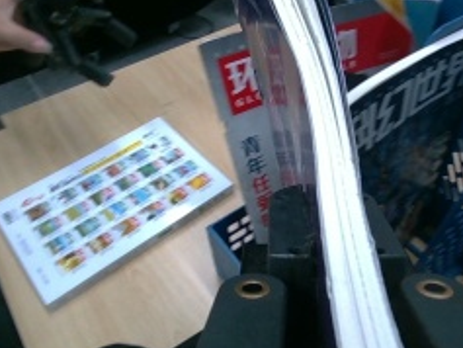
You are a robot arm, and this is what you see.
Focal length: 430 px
Q1. How far is the book located at (84,217) from where the picture was taken? In m, please.
A1. around 0.532 m

Q2. More than 0.1 m wide: is that true of the book located at (84,217)?
A2. yes

